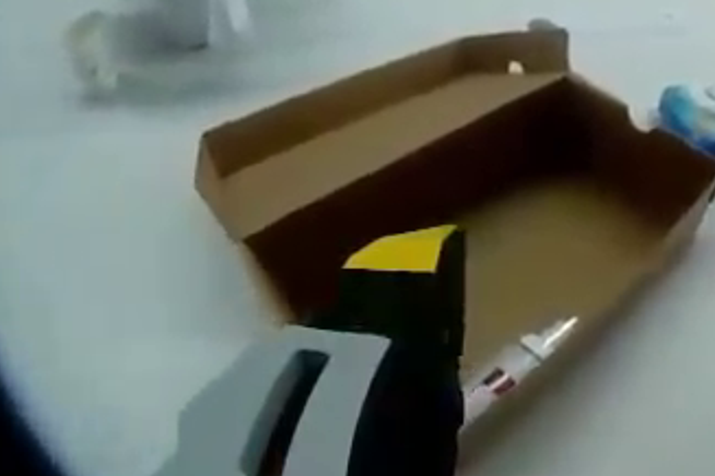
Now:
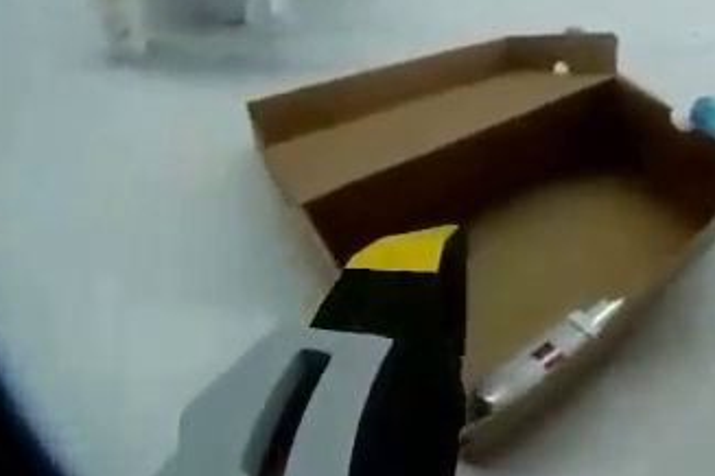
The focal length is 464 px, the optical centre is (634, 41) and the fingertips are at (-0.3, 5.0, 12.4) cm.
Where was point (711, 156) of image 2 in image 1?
[671, 155]
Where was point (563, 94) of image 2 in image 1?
[513, 98]
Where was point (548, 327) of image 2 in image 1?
[498, 351]
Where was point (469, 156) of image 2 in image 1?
[419, 171]
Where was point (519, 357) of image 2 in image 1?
[472, 381]
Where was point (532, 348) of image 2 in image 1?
[483, 374]
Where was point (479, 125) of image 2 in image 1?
[428, 138]
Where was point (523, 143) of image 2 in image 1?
[476, 152]
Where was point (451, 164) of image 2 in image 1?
[401, 182]
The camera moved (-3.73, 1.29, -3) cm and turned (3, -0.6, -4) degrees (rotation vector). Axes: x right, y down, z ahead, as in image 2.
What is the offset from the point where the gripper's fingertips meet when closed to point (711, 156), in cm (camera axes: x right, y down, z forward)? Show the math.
Same point in image 1: (671, 155)
Lens distortion: small
Without the rotation = (671, 155) rotated by (-3, 0.6, 4) degrees = (667, 184)
Disparity in x = 667 - 711 = -44 px
Pixels from centre = 667 - 634 = 33 px
Depth = (focal length * move right - pixels from centre * move ahead) / disparity = (464 * (-3.73) - 33 * (-3)) / (-44) = (-1730.72 - (-99)) / (-44) = -1631.72 / (-44) = 37.1 cm
Right of the camera ≈ 6.4 cm
Down from the camera ≈ 9.4 cm
Offset = (right, down, depth) - fingertips = (6.4, 9.4, 37.1) - (-0.3, 5.0, 12.4) = (6.7, 4.4, 24.7) cm
Would closing now pinch that exact spot? no
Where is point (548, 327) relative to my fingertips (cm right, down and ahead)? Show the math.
Same point in image 1: (498, 351)
Lens distortion: too large to triangulate
Depth ≈ 26.4 cm
Right of the camera ≈ -5.7 cm
Down from the camera ≈ 19.1 cm
Offset = (right, down, depth) - fingertips = (-5.7, 19.1, 26.4) - (-0.3, 5.0, 12.4) = (-5.4, 14.1, 14.0) cm
Would closing now pinch that exact spot? no
